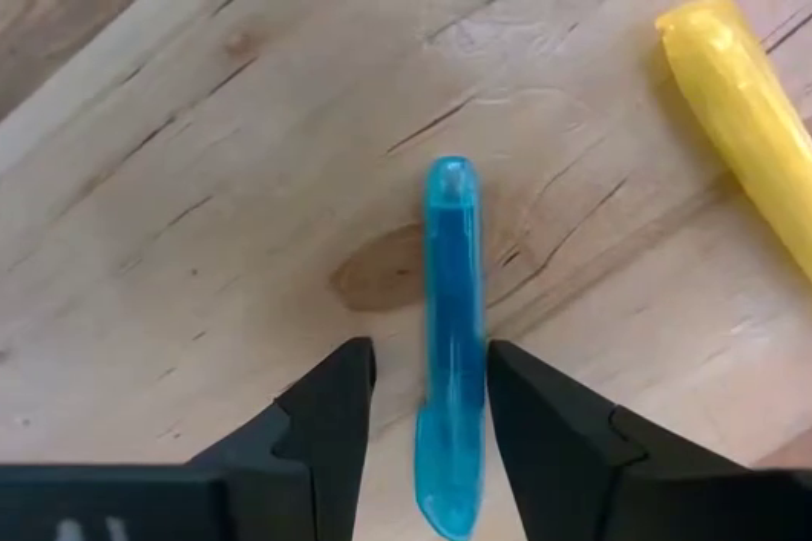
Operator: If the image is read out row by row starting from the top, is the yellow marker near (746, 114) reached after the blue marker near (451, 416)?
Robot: No.
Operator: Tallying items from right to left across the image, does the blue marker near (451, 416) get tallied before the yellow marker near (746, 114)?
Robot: No.
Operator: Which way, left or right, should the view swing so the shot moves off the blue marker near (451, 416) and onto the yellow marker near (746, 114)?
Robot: Right.
